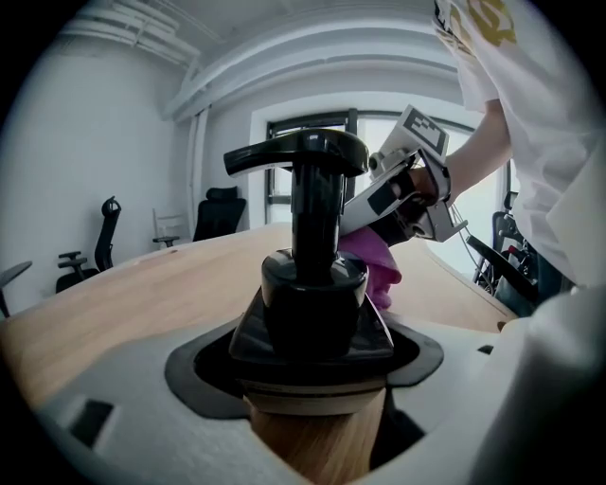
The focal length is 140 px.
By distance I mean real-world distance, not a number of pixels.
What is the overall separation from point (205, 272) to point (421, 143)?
1.173 ft

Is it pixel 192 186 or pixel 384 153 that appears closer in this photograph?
pixel 384 153

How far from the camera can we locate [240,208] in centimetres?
123.6

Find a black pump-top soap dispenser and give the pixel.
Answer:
(312, 284)

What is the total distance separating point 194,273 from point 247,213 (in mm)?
1215

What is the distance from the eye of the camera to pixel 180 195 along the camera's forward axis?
4.545ft

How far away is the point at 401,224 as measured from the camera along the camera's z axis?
6.91 inches

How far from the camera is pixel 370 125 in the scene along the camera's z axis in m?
1.03

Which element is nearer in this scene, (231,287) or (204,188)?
(231,287)

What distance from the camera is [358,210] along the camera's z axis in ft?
0.45

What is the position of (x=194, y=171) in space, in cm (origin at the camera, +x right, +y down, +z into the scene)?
(-122.7, -77.2, 121.5)

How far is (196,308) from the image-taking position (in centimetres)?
13.6

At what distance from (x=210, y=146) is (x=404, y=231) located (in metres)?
2.03

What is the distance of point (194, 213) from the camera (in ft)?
4.50

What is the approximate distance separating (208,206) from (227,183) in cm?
32.9

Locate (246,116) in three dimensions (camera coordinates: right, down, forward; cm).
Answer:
(-60.8, -125.2, 108.0)

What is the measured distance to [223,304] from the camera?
15.1cm
